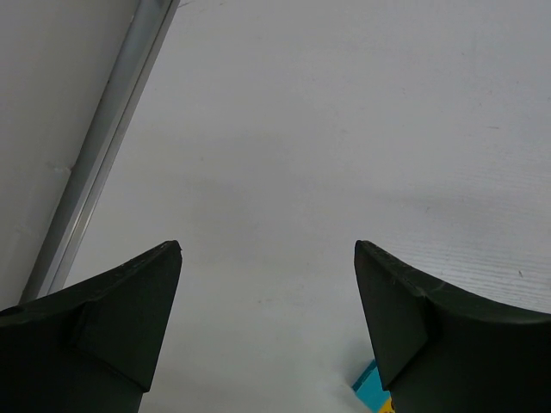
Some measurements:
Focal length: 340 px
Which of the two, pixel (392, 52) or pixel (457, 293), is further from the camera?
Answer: pixel (392, 52)
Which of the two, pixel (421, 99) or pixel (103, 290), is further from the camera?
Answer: pixel (421, 99)
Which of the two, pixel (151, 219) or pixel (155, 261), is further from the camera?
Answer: pixel (151, 219)
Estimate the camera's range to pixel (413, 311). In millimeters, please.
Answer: approx. 84 mm
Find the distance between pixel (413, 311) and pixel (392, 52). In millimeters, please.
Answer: approx. 380 mm
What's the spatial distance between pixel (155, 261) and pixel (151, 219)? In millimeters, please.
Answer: approx. 242 mm
